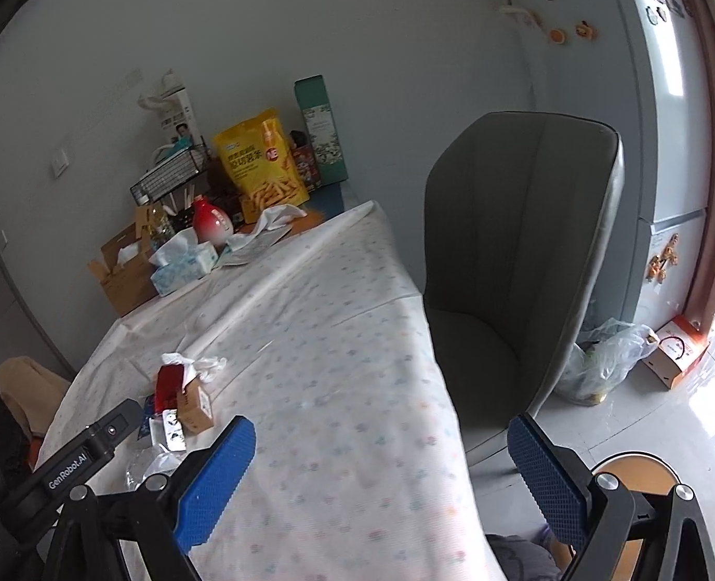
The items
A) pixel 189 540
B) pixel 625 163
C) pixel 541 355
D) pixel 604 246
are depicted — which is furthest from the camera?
pixel 625 163

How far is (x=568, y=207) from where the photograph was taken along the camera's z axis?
1.179 ft

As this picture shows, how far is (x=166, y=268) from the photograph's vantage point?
1.947ft

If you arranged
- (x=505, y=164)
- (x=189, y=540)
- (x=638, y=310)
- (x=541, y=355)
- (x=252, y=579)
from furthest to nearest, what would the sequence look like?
(x=638, y=310) > (x=505, y=164) > (x=541, y=355) > (x=252, y=579) > (x=189, y=540)

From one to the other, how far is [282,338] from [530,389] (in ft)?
1.27

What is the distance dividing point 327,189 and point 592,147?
2.396 feet

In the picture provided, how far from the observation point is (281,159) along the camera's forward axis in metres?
0.79

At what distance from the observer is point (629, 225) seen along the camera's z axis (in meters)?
0.67

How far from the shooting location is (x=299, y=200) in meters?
0.85

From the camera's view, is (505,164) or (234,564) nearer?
(234,564)

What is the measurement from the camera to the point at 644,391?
739 mm

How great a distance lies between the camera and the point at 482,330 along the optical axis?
0.67 m

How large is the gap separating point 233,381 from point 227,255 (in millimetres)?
398

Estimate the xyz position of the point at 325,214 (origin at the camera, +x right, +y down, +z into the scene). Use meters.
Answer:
(-0.074, -0.171, 0.708)

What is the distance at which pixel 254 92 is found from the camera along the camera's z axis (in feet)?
2.81

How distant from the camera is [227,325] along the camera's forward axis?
1.360 ft

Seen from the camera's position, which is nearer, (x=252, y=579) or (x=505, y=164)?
(x=252, y=579)

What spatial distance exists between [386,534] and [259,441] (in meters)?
0.14

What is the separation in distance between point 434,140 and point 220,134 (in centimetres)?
67.7

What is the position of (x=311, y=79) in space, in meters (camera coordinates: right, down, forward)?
(-0.145, -0.629, 0.790)

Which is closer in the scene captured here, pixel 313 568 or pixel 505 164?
pixel 313 568

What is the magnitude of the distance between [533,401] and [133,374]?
64.2cm

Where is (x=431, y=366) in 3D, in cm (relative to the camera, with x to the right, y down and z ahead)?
(6.6, 6.8, 27.7)
